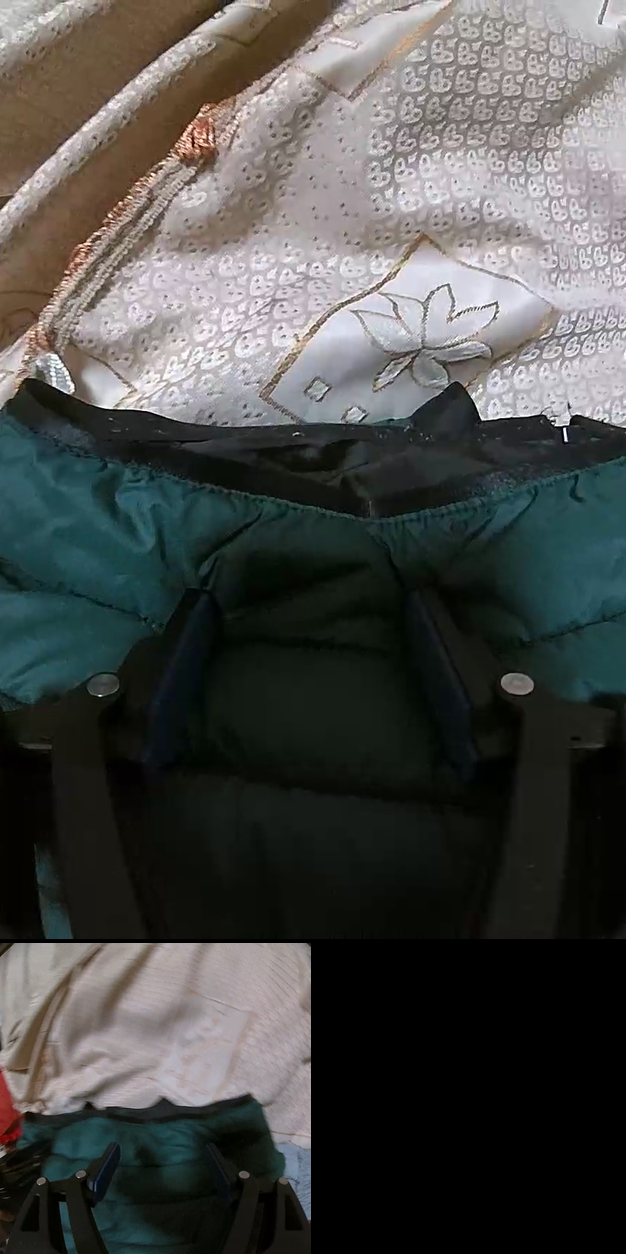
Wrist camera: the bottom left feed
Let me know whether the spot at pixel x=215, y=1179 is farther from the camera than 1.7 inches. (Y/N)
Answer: Y
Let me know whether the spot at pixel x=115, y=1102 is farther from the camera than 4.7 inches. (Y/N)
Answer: Y
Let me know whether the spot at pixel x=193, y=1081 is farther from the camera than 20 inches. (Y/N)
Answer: N
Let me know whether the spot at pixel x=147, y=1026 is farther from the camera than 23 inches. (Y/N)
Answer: N
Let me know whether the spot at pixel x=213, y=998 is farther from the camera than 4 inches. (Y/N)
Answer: Y
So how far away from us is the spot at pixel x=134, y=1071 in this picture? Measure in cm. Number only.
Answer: 25.4
